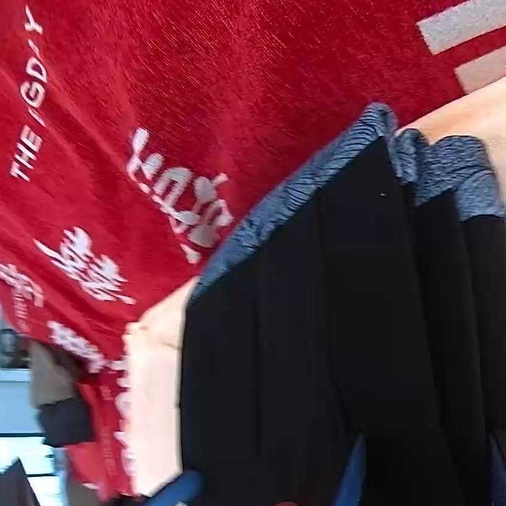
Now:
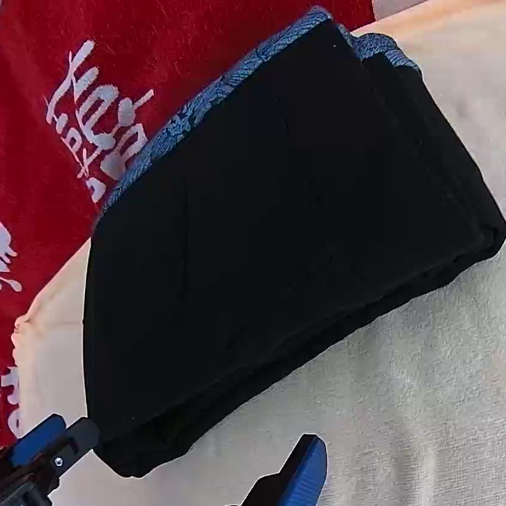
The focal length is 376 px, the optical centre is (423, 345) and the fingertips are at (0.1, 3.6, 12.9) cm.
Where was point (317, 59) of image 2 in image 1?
[366, 196]
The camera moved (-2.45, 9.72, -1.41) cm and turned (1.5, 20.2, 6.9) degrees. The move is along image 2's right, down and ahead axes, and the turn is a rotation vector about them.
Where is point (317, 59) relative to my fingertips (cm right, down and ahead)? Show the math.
In image 1: (366, 196)
Lens distortion: too large to triangulate
Depth ≈ 14.5 cm
Right of the camera ≈ -5.4 cm
Down from the camera ≈ -14.7 cm
From the fingertips = (right, down, depth) − fingertips = (-5.4, -14.7, 14.5) − (0.1, 3.6, 12.9) = (-5.5, -18.3, 1.6) cm
Is that point where the fingertips would close? no
